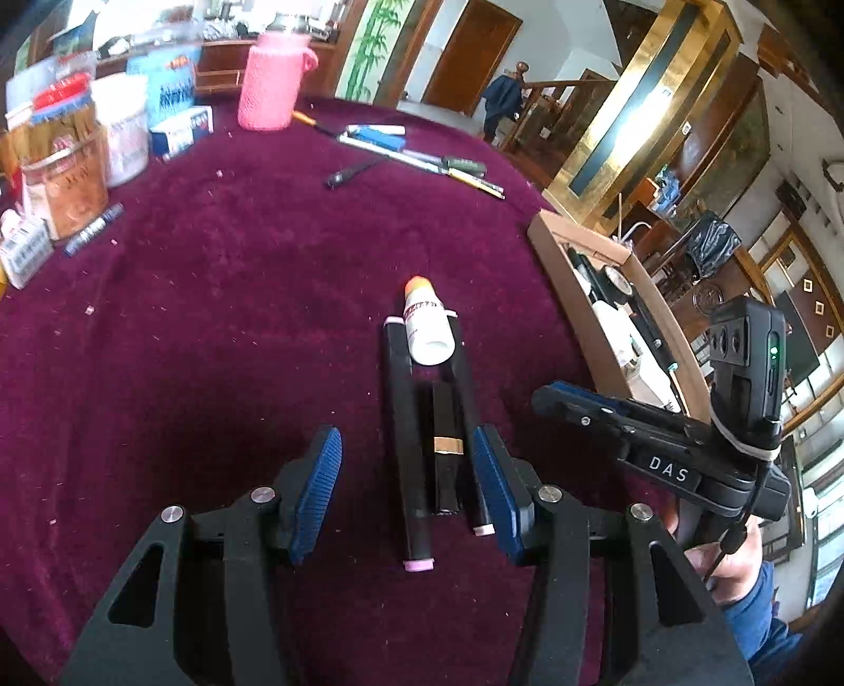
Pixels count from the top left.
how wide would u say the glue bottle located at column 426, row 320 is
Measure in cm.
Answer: 2.6 cm.
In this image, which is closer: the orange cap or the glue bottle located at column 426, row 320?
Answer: The glue bottle.
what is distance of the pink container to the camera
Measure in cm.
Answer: 29.0 cm.
